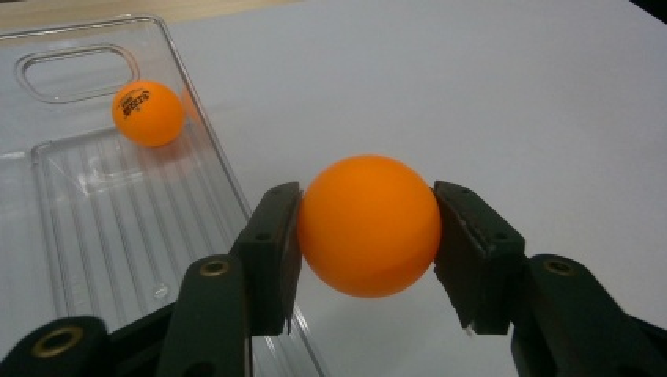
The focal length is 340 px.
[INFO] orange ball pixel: (368, 223)
